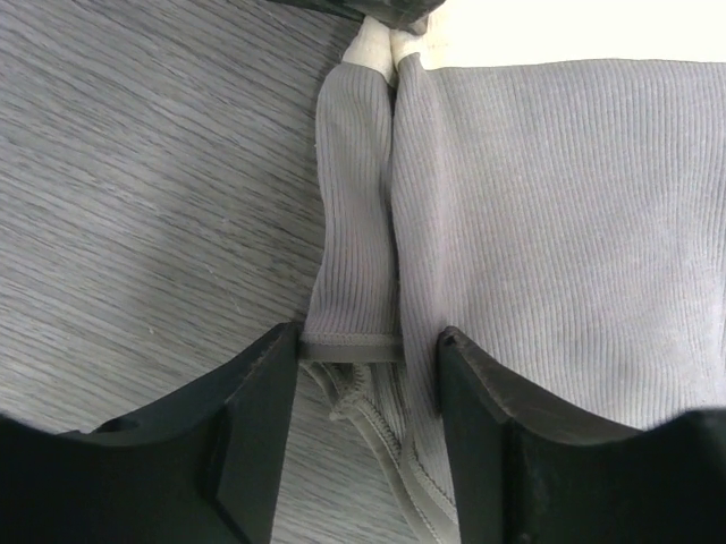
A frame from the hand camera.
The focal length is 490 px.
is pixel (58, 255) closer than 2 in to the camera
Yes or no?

No.

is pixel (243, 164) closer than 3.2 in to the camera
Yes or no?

No.

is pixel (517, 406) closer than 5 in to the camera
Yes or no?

Yes.

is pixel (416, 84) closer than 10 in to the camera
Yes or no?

Yes.

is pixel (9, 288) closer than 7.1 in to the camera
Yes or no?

Yes.

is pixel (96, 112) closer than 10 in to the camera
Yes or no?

Yes.

